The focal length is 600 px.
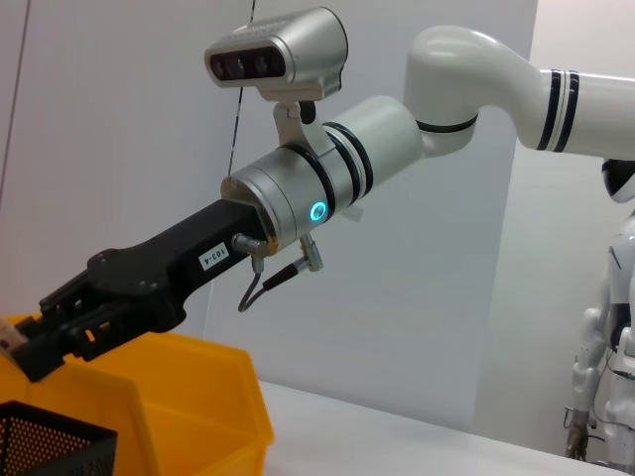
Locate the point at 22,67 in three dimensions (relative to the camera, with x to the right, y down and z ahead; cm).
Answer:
(-24.9, -14.9, 52.7)

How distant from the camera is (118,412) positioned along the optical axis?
1.186 feet

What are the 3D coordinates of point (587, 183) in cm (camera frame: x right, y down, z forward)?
(110.2, -22.5, 242.8)

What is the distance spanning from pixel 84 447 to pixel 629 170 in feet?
7.13

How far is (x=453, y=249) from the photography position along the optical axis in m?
0.82

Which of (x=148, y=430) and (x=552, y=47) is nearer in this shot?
(x=148, y=430)

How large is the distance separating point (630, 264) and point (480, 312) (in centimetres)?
154.4

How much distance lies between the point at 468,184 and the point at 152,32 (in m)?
0.44

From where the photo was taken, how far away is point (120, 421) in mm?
360

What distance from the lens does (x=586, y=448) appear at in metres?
2.28

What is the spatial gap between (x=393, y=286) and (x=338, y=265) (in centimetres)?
8.3

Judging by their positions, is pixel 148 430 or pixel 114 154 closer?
pixel 148 430

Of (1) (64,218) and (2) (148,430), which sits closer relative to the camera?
(2) (148,430)

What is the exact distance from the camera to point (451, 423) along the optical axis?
80.5 centimetres

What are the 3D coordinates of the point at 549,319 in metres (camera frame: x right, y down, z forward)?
(0.950, 0.318, 2.428)

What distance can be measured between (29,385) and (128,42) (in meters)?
0.40

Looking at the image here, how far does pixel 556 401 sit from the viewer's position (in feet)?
7.89

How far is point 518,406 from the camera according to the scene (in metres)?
2.44

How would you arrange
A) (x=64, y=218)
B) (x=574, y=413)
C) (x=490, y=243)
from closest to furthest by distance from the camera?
(x=64, y=218) < (x=490, y=243) < (x=574, y=413)

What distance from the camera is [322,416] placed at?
75.2 centimetres

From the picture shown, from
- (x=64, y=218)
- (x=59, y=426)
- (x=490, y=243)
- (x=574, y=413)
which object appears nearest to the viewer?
(x=59, y=426)

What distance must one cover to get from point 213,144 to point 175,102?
0.11m

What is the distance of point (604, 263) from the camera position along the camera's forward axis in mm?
2389
